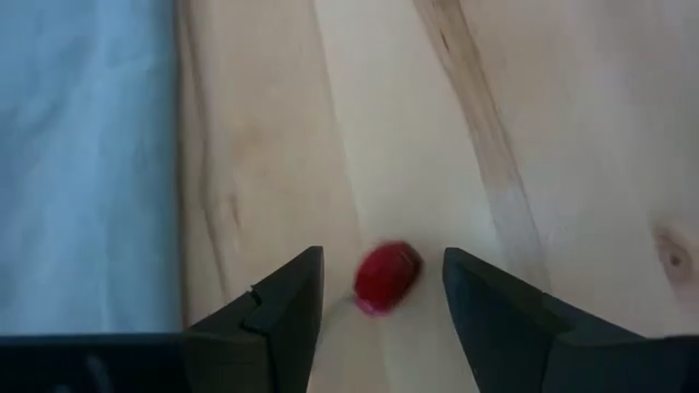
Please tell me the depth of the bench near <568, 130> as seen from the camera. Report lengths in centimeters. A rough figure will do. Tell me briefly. Seen from the camera, the bench near <568, 130> lies at a depth of 12 centimeters.
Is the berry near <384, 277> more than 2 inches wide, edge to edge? no
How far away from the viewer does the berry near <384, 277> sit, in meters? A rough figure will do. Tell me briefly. Measured from the camera, the berry near <384, 277> is 0.10 meters away.
